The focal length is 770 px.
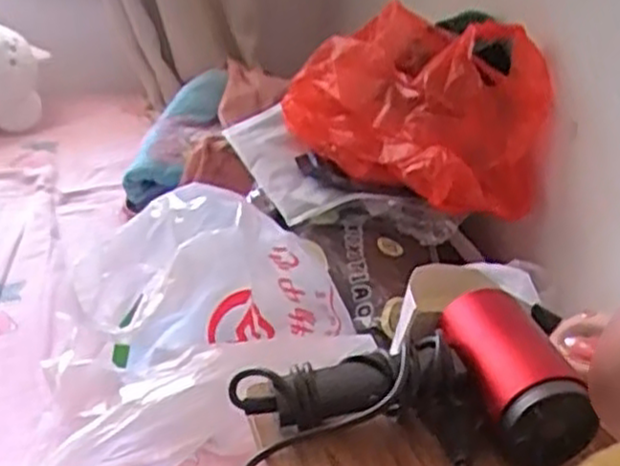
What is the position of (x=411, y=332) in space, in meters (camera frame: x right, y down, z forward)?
(0.076, 0.075, 0.577)

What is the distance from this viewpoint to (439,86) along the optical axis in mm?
1087

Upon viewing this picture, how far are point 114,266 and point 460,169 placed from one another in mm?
499

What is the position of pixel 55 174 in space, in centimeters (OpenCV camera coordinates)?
(-48.7, -11.2, 146.3)

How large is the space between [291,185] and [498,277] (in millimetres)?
406

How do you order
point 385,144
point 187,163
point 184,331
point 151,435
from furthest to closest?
1. point 187,163
2. point 385,144
3. point 184,331
4. point 151,435

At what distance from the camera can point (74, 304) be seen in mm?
880

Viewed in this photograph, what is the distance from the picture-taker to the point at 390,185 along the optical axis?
112.2cm

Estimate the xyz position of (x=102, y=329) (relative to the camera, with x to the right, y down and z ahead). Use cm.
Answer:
(-22.4, 10.4, 82.7)

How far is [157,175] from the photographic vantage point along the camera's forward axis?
124.8cm

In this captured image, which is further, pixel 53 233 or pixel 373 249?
pixel 53 233

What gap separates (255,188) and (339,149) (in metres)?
0.141

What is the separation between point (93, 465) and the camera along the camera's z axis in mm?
653

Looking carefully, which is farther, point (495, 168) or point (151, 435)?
point (495, 168)

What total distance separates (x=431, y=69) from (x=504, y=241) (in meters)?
0.262

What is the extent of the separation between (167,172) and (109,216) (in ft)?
0.541

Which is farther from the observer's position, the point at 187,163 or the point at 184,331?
the point at 187,163

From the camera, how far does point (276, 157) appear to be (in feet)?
3.906

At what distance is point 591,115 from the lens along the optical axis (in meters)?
0.993

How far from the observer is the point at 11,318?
3.307 ft

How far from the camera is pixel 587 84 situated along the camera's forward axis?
99.2 cm

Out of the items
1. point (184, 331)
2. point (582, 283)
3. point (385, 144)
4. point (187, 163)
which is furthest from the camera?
point (187, 163)

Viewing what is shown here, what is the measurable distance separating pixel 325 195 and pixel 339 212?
4.3cm
